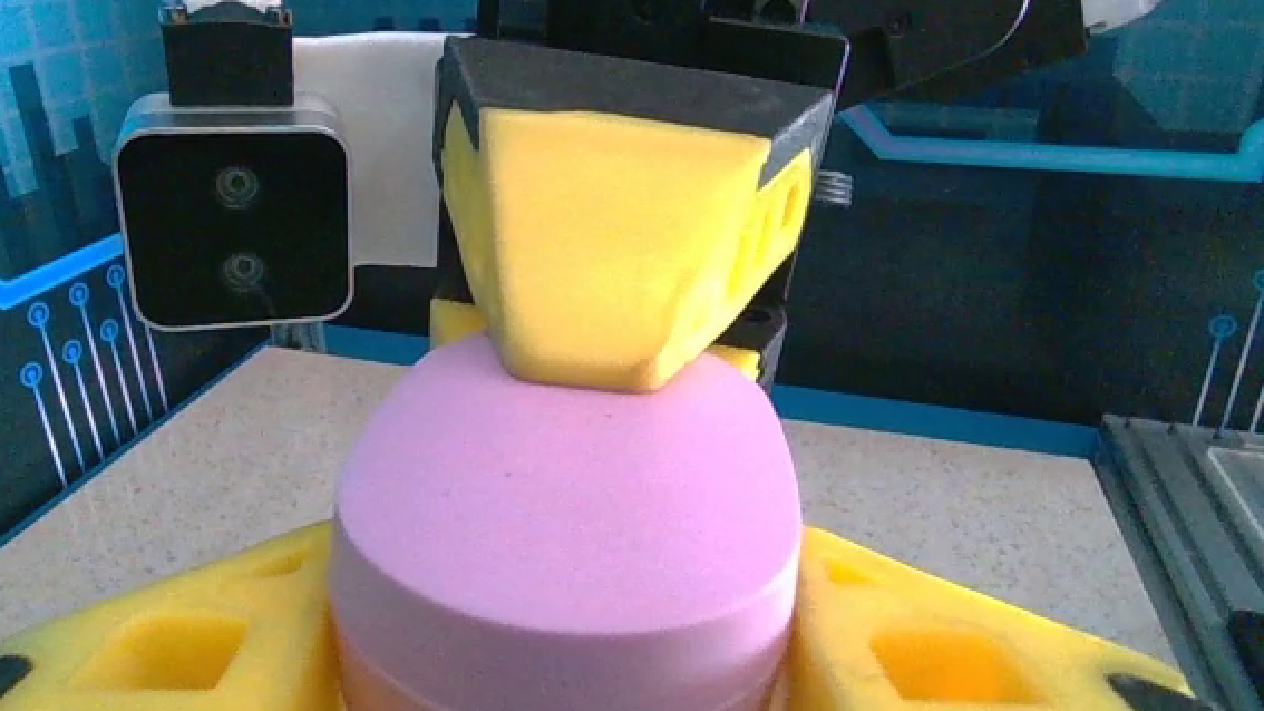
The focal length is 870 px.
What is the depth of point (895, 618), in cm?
6.7
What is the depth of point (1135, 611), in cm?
49.1
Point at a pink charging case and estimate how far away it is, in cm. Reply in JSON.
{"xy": [562, 573], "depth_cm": 6.0}
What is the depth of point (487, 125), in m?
0.101
